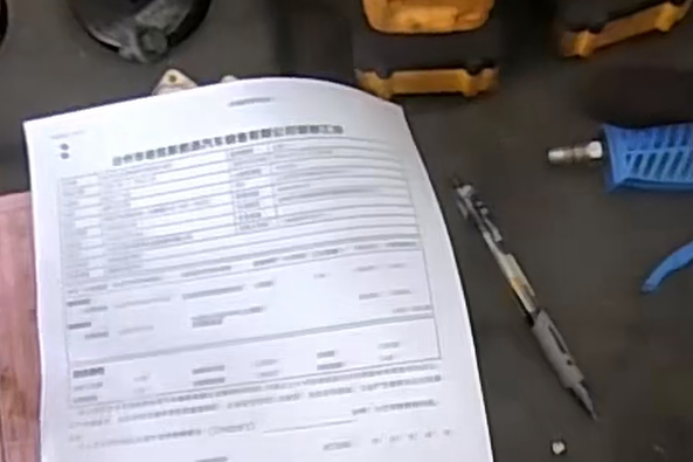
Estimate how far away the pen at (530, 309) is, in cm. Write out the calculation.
Opposite edges: (461, 185), (592, 416)
True size across the view ≈ 13.5 cm
Size in the image = sqrt((592 - 461)^2 + (416 - 185)^2) = 266 px
Focal length ≈ 850 px
Depth = focal length * true size / size in the image = 850 * 13.5 / 266 = 43.1 cm
